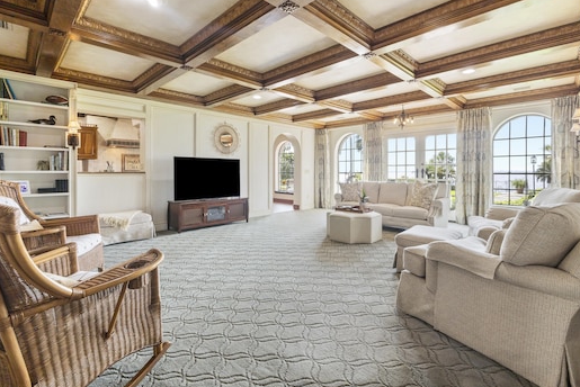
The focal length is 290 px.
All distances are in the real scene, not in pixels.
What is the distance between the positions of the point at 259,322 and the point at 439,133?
6.27 meters

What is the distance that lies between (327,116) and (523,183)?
4437mm

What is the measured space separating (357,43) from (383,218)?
11.7ft

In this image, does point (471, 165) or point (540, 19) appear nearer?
point (540, 19)

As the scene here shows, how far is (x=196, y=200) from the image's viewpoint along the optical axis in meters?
5.77

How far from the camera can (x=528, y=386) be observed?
1546mm

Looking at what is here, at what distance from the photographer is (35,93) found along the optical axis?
4.39 metres

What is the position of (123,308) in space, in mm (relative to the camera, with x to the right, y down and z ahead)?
(-822, 567, 1534)

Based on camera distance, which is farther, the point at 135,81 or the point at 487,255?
the point at 135,81

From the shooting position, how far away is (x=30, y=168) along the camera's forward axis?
439 centimetres

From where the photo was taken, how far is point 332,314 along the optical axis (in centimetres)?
236

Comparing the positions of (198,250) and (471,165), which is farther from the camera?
(471,165)

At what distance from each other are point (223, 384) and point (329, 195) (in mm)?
7325

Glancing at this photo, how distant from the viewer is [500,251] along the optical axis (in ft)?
5.41

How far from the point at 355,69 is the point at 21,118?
491 cm

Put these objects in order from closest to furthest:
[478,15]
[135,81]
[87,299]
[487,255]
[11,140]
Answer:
[87,299], [487,255], [478,15], [11,140], [135,81]

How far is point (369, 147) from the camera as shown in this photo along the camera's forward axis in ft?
25.3

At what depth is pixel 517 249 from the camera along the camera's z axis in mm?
1543

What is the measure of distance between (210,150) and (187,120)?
2.52ft

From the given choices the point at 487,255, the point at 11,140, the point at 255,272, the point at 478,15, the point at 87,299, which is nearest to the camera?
the point at 87,299

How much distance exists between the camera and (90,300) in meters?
1.36

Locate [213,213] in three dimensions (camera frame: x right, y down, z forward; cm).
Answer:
(-150, 37, 592)

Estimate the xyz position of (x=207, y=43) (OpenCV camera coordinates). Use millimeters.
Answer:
(-897, -1658, 3167)
